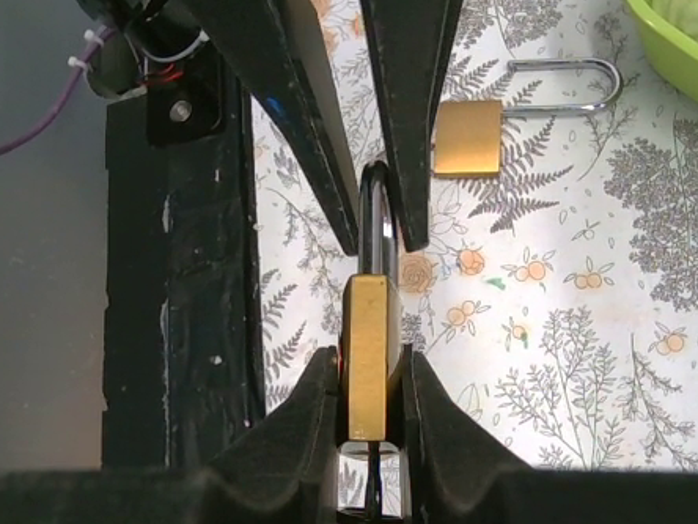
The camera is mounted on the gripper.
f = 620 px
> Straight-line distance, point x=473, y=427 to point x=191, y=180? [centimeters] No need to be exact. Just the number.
45
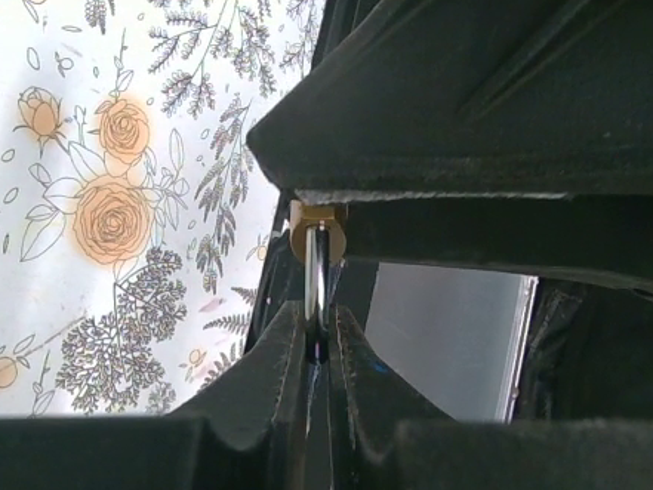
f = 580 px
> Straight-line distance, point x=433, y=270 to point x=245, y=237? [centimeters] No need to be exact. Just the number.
26
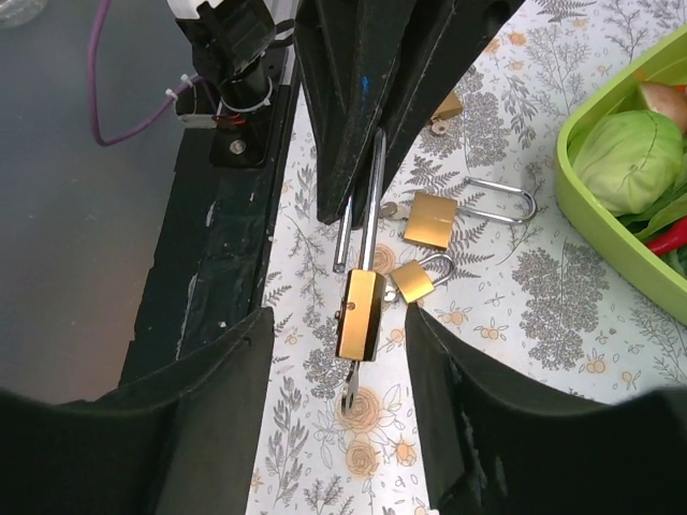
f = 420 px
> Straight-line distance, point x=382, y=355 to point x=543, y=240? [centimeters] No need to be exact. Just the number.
20
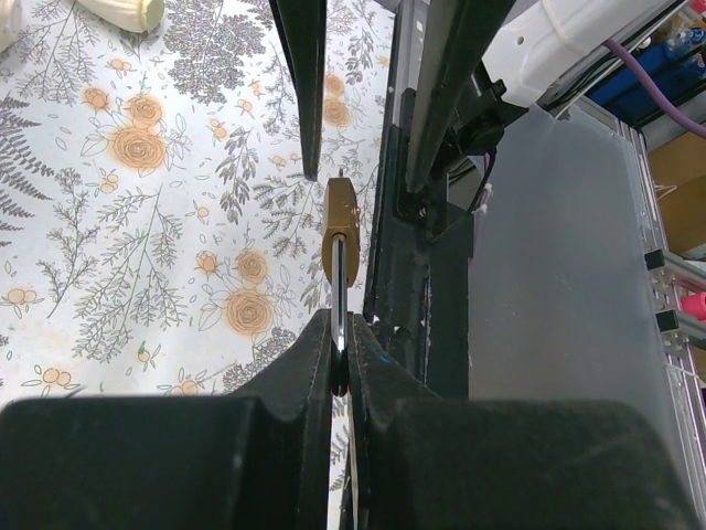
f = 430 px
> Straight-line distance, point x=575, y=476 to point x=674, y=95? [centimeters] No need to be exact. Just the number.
283
